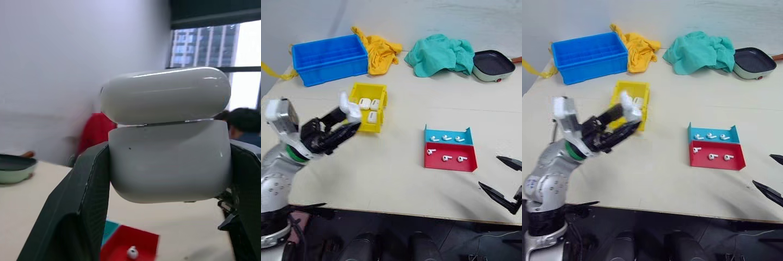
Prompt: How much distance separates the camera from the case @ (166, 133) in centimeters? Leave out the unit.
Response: 8.8

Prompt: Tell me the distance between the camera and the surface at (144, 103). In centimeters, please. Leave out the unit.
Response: 8.1

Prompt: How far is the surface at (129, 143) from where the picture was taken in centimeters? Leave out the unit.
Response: 9.0

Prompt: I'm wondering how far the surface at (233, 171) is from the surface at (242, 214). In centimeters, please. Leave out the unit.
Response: 1.7

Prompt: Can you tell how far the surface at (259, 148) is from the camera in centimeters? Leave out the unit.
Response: 8.0

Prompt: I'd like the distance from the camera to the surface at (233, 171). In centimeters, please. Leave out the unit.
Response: 8.6

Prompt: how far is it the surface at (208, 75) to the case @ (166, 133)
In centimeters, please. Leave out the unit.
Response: 2.8

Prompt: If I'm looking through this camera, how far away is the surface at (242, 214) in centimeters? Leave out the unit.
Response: 7.8

